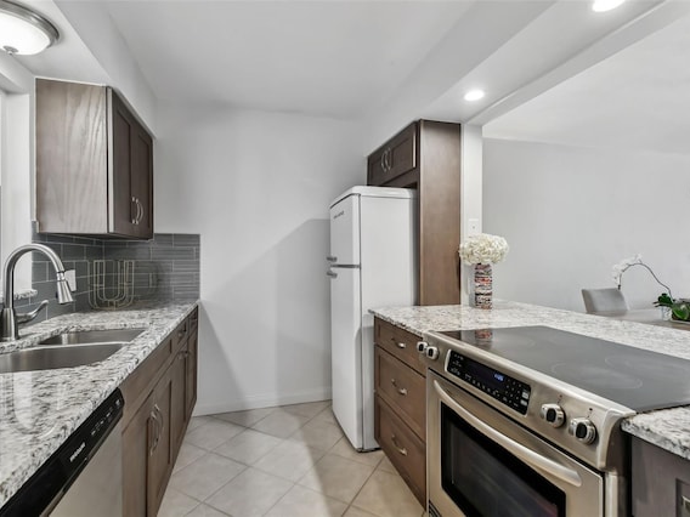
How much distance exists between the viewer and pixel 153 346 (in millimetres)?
1346

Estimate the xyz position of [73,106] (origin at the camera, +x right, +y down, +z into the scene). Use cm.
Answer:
(-141, -79, 180)

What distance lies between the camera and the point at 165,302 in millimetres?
2533

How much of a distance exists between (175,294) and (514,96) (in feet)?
8.66

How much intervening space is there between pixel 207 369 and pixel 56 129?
73.5 inches

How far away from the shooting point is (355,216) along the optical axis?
2131mm

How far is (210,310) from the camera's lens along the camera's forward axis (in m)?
2.76

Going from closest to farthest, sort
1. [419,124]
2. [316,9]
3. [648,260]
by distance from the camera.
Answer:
[316,9] → [419,124] → [648,260]

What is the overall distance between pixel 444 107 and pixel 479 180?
1.85ft

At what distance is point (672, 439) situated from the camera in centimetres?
64

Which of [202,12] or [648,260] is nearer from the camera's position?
[202,12]

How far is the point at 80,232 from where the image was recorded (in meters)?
1.82

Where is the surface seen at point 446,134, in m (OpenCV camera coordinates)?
(0.66, -0.82, 2.29)

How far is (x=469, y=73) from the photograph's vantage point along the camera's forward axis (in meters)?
1.69

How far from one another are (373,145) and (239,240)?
1350mm

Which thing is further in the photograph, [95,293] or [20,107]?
[95,293]

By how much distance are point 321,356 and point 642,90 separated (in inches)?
126

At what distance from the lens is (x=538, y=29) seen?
1.36 m

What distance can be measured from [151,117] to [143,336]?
1.81 metres

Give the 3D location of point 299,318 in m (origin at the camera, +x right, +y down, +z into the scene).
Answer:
(-0.39, 0.51, 2.94)

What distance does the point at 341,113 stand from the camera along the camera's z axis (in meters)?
2.93

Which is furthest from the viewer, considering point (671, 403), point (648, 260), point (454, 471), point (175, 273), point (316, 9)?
point (648, 260)

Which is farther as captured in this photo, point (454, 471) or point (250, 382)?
point (250, 382)
